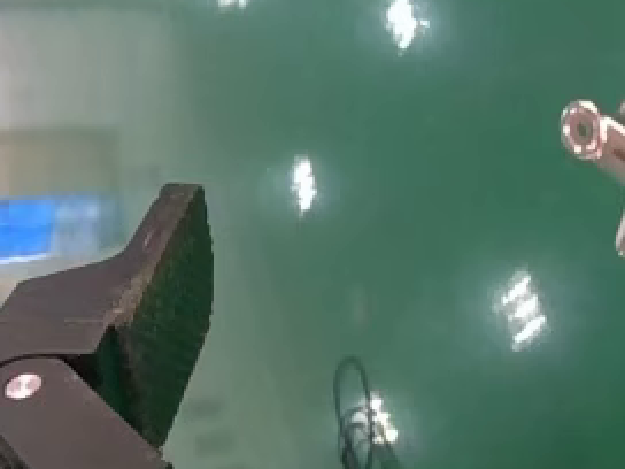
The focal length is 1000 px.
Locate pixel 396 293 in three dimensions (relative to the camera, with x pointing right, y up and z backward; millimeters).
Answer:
(56, -37, -651)

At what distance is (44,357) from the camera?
0.12 meters

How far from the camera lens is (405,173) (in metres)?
0.62

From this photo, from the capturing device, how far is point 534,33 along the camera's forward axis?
483 millimetres

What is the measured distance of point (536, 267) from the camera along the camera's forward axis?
50.5 cm

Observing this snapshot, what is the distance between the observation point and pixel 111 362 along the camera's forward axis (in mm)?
125

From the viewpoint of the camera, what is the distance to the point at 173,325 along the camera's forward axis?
0.475 feet

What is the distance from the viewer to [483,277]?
552mm

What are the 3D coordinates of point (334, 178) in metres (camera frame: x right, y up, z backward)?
(0.017, 0.040, -0.713)

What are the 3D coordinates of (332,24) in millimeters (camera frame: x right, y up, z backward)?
(15, 146, -690)

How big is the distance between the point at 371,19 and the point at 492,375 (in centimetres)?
24.0

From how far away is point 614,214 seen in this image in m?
0.44

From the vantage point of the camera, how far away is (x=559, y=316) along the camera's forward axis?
0.49m
